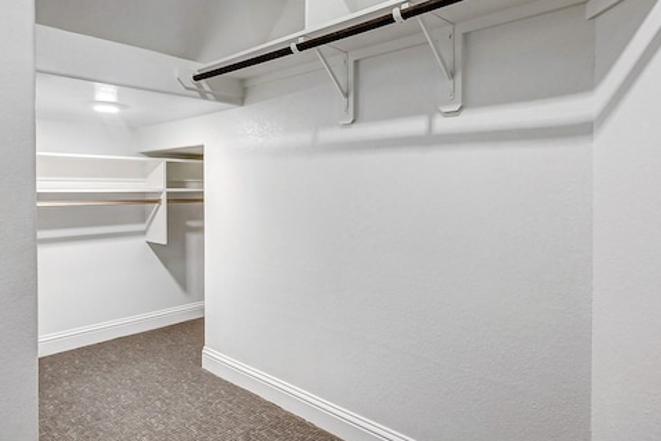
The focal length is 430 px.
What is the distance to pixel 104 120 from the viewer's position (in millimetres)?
3850

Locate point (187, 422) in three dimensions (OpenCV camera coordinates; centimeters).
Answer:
(-84, 119, 264)

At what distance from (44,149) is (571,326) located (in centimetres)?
409

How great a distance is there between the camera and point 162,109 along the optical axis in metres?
3.22

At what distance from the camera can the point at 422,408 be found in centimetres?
206

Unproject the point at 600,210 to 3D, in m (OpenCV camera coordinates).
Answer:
(0.95, -0.03, 1.44)

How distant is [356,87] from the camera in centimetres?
225

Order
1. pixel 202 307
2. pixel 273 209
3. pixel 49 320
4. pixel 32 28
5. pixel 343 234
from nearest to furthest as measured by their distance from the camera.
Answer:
pixel 32 28 < pixel 343 234 < pixel 273 209 < pixel 49 320 < pixel 202 307

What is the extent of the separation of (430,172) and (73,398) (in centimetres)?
278

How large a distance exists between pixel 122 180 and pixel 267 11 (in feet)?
7.66

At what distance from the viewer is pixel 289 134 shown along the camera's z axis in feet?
8.71

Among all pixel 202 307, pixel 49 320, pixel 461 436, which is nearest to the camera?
pixel 461 436

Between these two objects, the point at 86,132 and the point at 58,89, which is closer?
the point at 58,89

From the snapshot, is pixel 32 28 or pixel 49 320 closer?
pixel 32 28

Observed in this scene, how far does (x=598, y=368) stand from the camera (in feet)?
4.86

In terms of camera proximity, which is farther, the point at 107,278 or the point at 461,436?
the point at 107,278

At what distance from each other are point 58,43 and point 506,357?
8.65 feet

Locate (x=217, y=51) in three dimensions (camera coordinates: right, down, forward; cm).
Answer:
(-73, -110, 277)

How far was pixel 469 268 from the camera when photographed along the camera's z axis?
1.84m

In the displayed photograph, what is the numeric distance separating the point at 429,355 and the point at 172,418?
1.67m

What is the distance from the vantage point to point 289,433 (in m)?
2.49

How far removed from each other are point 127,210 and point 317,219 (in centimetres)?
253

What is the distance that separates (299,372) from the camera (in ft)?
8.87
